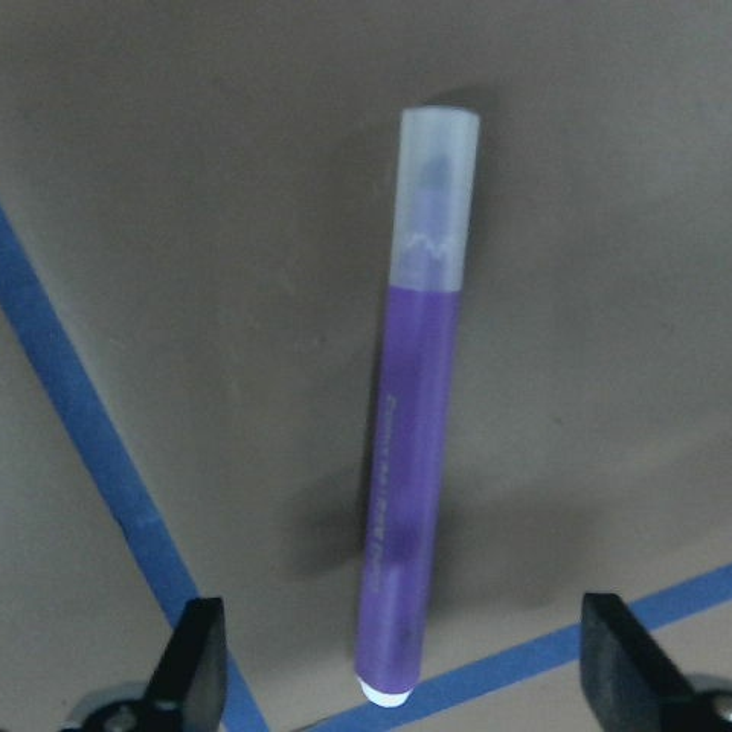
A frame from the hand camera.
The arm brings its fingertips to the purple pen near (x=410, y=444) by translating the gripper 2 mm to the right, 40 mm up and 5 mm forward.
